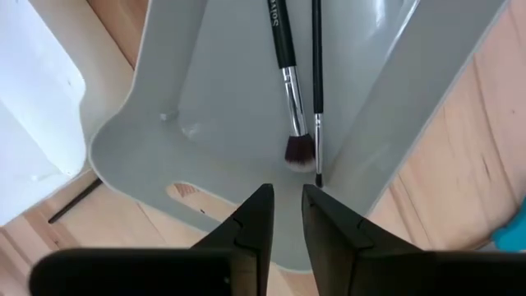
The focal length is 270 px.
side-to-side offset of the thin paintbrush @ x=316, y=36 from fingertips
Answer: 23 millimetres to the right
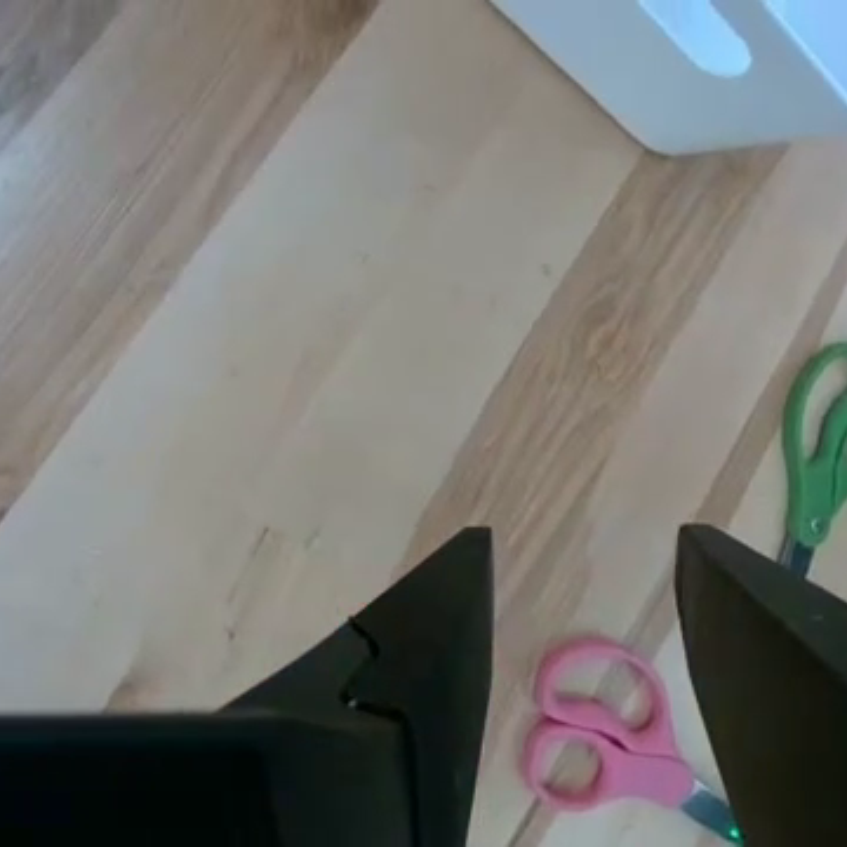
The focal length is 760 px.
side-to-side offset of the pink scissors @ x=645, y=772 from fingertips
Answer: 31 millimetres to the right
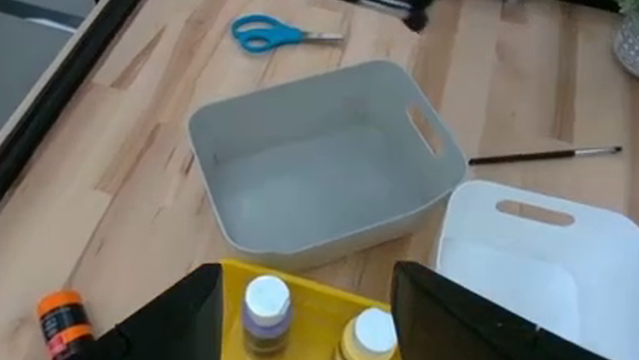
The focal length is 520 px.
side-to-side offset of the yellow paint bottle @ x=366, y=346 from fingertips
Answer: 47 millimetres to the right
